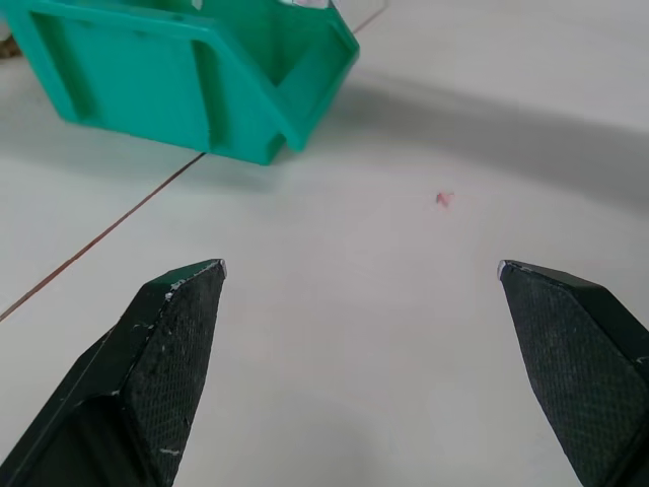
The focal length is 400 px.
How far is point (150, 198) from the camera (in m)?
0.216
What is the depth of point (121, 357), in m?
0.061
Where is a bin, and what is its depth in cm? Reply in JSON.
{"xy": [233, 78], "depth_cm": 18.8}
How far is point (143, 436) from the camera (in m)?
0.061
